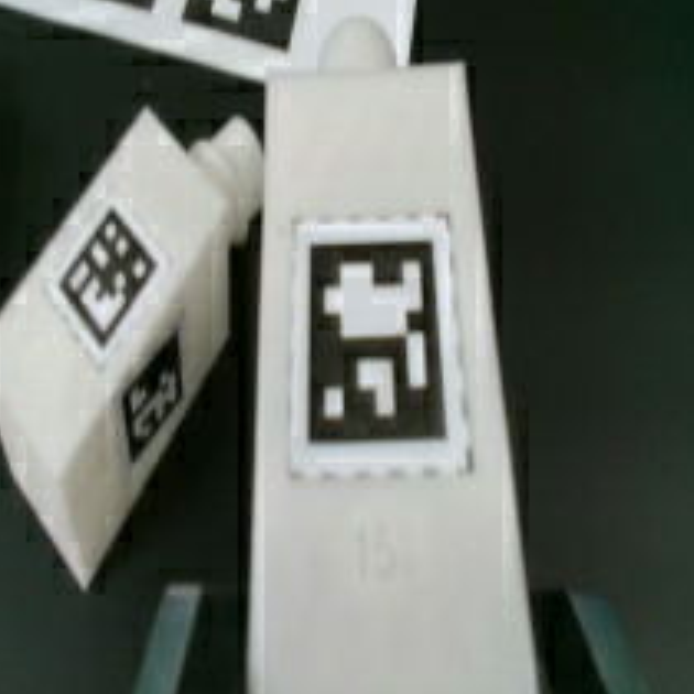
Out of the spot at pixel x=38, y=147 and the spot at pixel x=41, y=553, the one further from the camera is the spot at pixel x=38, y=147.
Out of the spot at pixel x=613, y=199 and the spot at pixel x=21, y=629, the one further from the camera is the spot at pixel x=613, y=199.
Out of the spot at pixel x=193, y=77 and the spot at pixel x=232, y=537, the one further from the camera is the spot at pixel x=193, y=77.
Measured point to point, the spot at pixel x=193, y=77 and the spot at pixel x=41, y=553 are 0.116 metres apart.
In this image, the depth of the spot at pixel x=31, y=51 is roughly 0.218 metres.
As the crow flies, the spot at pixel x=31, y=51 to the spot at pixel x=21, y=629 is 0.138 metres.
